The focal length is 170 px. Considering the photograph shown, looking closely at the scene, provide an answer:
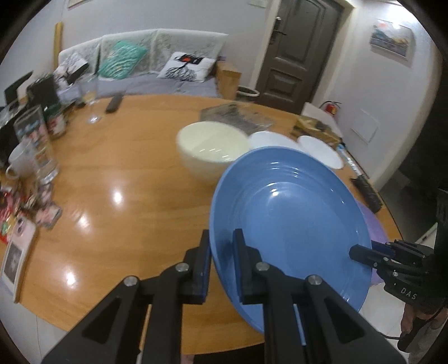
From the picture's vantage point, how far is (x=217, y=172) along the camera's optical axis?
9.55 inches

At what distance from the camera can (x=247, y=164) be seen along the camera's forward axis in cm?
16.0

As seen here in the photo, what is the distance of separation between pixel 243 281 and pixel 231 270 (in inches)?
1.73

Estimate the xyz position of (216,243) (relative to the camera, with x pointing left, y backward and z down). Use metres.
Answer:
(0.005, -0.106, 0.034)

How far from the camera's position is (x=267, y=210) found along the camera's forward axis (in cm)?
16.3

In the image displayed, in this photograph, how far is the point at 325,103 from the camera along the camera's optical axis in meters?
1.688

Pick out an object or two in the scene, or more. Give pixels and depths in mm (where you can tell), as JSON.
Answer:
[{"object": "cream bowl", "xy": [211, 148], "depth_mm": 315}, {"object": "mug", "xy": [20, 162]}, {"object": "wine glass", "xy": [91, 106]}, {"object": "round wooden table", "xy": [126, 182], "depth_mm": 252}, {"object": "large blue plate", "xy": [291, 213], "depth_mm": 168}, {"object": "remote", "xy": [115, 102], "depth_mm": 434}]

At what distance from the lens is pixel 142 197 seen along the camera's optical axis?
0.240 metres

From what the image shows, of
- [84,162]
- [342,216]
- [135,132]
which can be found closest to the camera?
[342,216]

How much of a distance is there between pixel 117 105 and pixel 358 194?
30.38 inches

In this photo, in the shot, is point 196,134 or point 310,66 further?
point 310,66

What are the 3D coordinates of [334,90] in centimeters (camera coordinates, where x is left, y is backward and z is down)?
(-143.5, -160.4, -128.3)

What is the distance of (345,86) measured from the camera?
141.8 cm

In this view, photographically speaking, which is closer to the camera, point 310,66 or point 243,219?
point 243,219

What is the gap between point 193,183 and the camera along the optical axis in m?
0.280

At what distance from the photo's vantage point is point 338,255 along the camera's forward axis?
0.495ft

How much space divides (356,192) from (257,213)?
40.6cm

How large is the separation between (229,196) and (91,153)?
1.060ft
